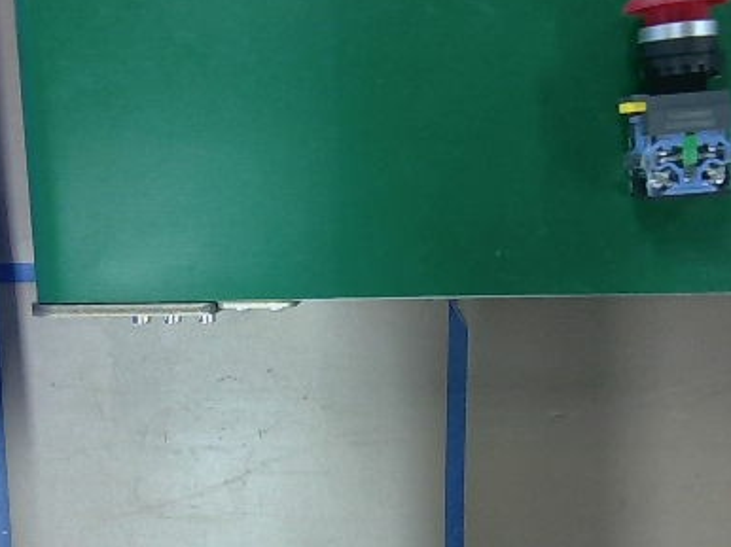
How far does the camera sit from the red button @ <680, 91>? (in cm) From the viewpoint of this photo, the red button @ <680, 91> is 34.7 cm away.
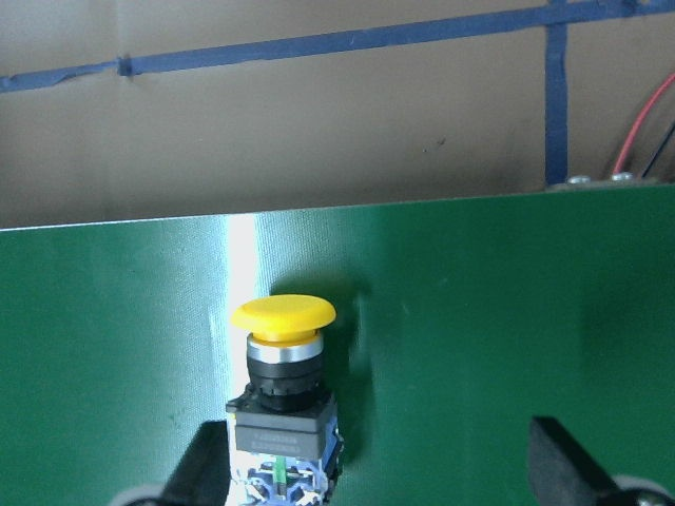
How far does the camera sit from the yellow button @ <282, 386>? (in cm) From the viewpoint of this photo, the yellow button @ <282, 386> is 18.1 cm away.
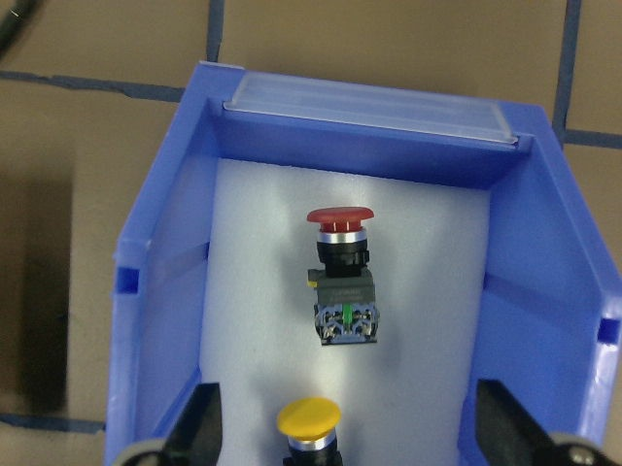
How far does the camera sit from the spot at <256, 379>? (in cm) From the viewpoint of this photo, the spot at <256, 379> is 28.9 cm away.
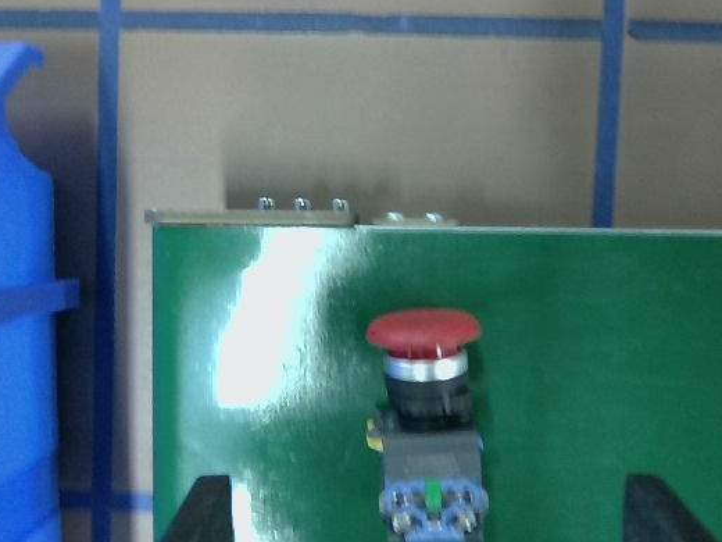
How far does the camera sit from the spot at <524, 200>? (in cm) From the viewpoint of this photo, the spot at <524, 200> is 30.4 cm away.
